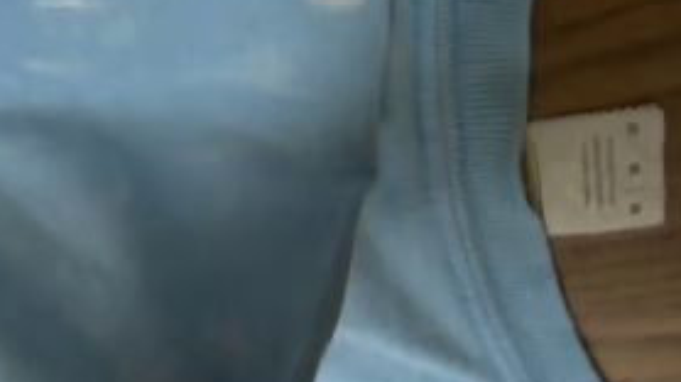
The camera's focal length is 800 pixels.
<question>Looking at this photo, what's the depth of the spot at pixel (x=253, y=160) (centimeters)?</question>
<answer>19.1</answer>
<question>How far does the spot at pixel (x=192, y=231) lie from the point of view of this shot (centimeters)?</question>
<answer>19.6</answer>
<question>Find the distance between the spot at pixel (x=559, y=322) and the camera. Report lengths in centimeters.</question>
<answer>19.0</answer>
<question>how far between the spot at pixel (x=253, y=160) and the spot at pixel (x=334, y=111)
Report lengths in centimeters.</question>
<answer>2.4</answer>
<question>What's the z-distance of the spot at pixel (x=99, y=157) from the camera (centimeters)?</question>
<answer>19.7</answer>
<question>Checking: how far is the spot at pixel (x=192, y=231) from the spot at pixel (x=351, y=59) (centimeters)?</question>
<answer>5.8</answer>
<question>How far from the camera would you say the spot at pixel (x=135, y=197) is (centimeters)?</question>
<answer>19.8</answer>
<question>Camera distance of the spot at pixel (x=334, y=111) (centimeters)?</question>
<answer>18.1</answer>
